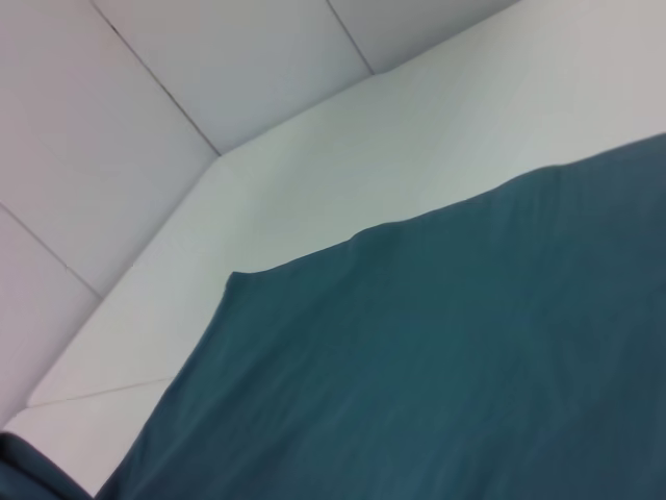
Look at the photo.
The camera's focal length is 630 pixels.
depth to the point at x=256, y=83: 106.1 cm.
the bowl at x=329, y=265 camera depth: Not found.
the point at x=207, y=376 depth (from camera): 58.4 cm.
